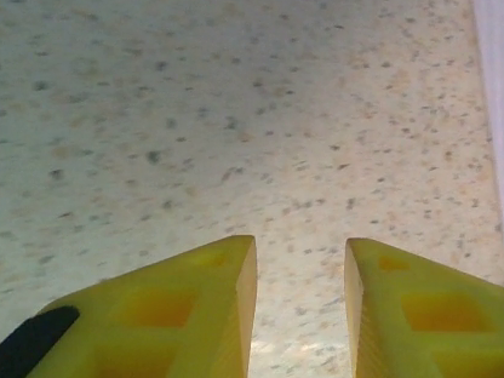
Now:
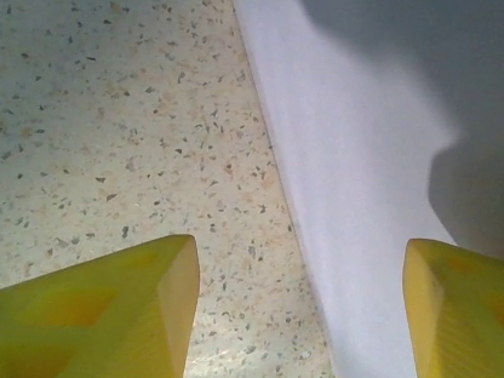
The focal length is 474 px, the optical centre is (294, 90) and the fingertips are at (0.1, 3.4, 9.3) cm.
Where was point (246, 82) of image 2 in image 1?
[474, 69]
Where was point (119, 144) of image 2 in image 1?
[354, 116]
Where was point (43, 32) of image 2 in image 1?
out of view
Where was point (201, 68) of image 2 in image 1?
[434, 49]
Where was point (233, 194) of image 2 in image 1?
[449, 183]
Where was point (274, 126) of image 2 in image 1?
[495, 118]
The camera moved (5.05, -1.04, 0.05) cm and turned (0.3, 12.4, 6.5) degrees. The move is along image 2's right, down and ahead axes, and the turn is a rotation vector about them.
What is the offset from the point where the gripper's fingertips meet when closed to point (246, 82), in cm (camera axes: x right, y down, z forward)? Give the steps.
Same point in image 1: (474, 69)
Lens distortion: small
With the camera's turn undone = (474, 69) rotated by (-0.3, -12.4, -6.5) degrees = (361, 59)
Shift in x = 361 - 246 = 115 px
Pixels from centre = 361 - 294 = 67 px
Depth = (focal length · move right - pixels from centre · move ahead) / shift = (474 · 5.05 - 67 · 0.05) / 115 = (2393.7 - 3.35) / 115 = 2390.35 / 115 = 20.8 cm
Right of the camera = (x - centre x) · depth / focal length = (246 - 294) · 20.8 / 474 = -2.1 cm
Down from the camera = (y - centre y) · depth / focal length = (82 - 90) · 20.8 / 474 = -0.4 cm
From the fingertips = (right, down, depth) - fingertips = (-2.1, -0.4, 20.8) - (0.1, 3.4, 9.3) = (-2.2, -3.8, 11.5) cm
Between the fingers? no
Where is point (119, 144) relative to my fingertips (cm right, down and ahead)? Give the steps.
Same point in image 1: (354, 116)
Lens distortion: small
With the camera's turn undone = (354, 116) rotated by (-0.3, -12.4, -6.5) degrees = (254, 117)
Shift in x = 254 - 119 = 135 px
Pixels from centre = 254 - 294 = -40 px
Depth = (focal length · move right - pixels from centre · move ahead) / shift = (474 · 5.05 - (-40) · 0.05) / 135 = (2393.7 - (-2)) / 135 = 2395.7 / 135 = 17.7 cm
Right of the camera = (x - centre x) · depth / focal length = (119 - 294) · 17.7 / 474 = -6.5 cm
Down from the camera = (y - centre y) · depth / focal length = (144 - 90) · 17.7 / 474 = 2.0 cm
From the fingertips = (right, down, depth) - fingertips = (-6.5, 2.0, 17.7) - (0.1, 3.4, 9.3) = (-6.6, -1.4, 8.4) cm
Between the fingers? no
